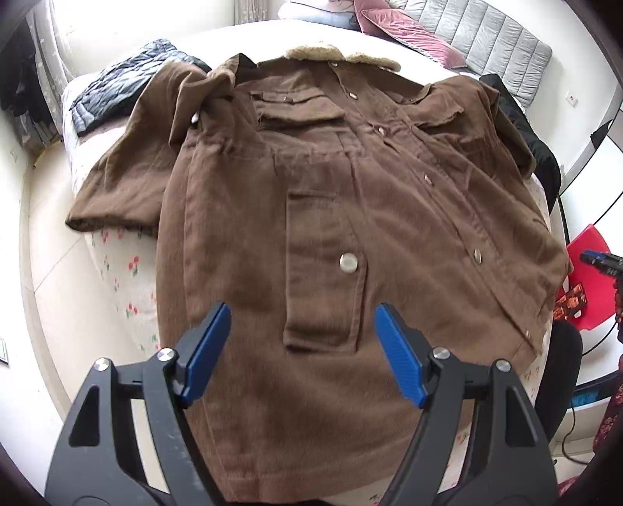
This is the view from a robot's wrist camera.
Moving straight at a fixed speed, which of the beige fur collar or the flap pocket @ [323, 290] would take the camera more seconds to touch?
the beige fur collar
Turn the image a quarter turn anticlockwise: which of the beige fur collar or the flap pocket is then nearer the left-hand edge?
the beige fur collar
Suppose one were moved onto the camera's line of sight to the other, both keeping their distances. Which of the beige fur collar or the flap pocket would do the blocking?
the flap pocket
